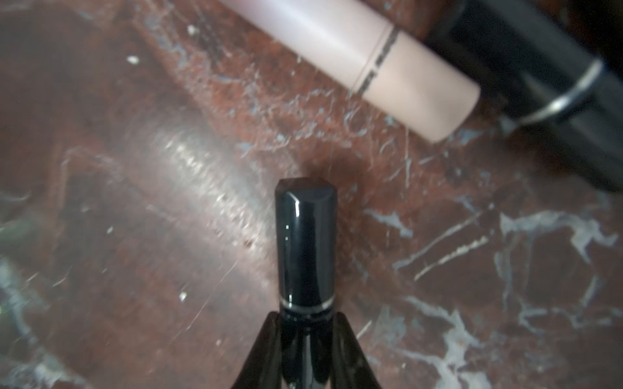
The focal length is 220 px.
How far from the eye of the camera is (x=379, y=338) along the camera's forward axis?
10.4 centimetres

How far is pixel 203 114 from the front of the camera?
0.085 m

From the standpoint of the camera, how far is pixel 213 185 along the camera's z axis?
92 mm

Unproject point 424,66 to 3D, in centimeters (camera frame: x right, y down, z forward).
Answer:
(3.3, -3.3, 6.0)

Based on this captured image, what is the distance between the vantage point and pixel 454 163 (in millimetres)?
81

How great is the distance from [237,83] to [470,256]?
0.112 metres

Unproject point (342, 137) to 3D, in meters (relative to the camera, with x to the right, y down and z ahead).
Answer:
(0.014, -0.021, 0.082)

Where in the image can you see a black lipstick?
[306, 242]

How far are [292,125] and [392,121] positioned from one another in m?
0.036

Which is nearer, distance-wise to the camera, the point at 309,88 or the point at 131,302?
the point at 309,88

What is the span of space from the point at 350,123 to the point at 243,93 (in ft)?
0.136

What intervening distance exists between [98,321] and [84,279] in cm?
2.5

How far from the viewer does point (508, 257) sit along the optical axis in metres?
0.088

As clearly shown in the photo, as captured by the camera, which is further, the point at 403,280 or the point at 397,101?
the point at 403,280

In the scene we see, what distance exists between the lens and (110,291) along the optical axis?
0.112 m

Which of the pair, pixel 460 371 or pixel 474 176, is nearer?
pixel 474 176

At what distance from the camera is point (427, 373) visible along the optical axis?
10.7cm

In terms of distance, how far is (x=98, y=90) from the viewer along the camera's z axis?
0.284 feet
